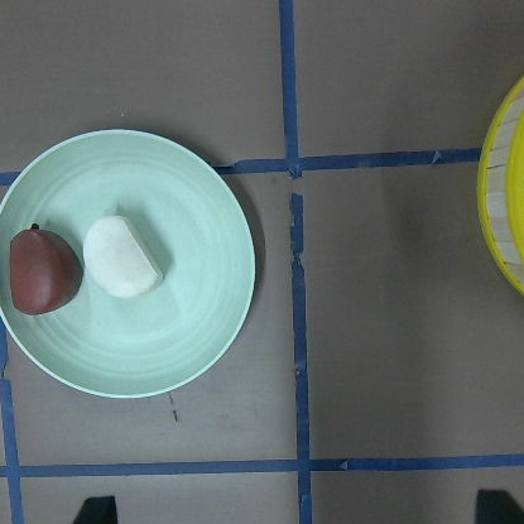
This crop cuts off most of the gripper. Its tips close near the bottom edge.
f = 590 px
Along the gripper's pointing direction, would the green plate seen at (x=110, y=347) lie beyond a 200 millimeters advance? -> yes
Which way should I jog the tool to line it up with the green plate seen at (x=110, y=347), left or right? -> The answer is left.
